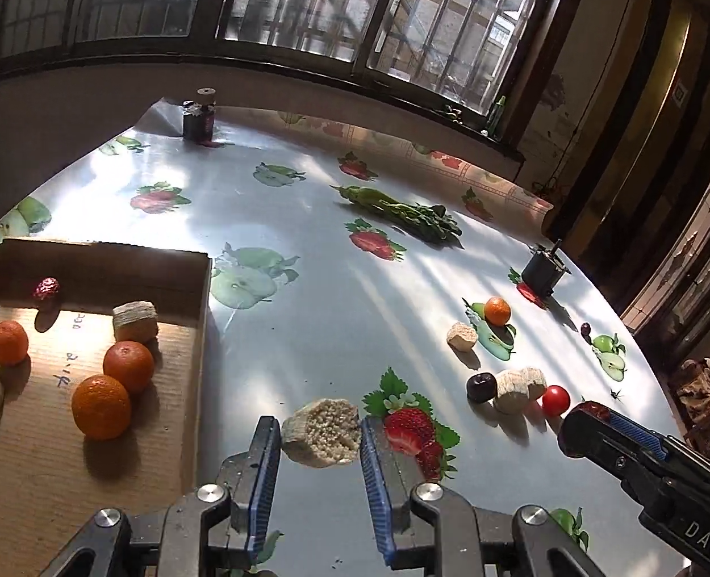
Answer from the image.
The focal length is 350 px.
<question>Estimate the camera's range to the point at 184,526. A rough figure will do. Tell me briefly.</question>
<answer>Depth: 0.05 metres.</answer>
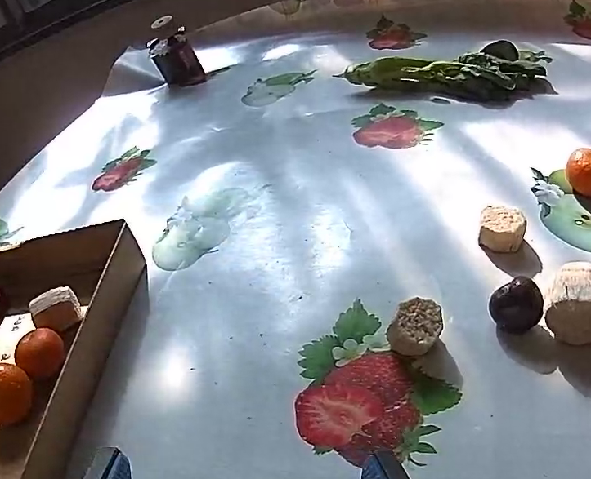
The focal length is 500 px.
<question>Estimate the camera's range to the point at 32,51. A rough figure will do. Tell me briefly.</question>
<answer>Depth: 1.39 metres.</answer>
